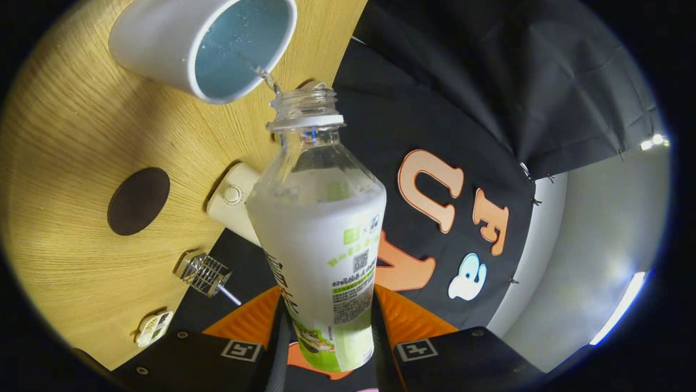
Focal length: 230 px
So how far away from us is the surface at (303, 286) in this picture in cm? A rough figure will do.
9 cm
Please tell me the depth of the surface at (333, 135) as seen from the camera. [cm] A rough figure will do.
9 cm
When you look at this photo, can you tell me which of the two, the surface at (508, 94) or the surface at (147, 246), is positioned farther away from the camera that took it?
the surface at (508, 94)
Looking at this photo, is the surface at (298, 281) or the surface at (501, 144) farther from where the picture was taken?
the surface at (501, 144)
How far is the surface at (333, 135) to the surface at (298, 281) in cm? A rough figure will do.
7 cm
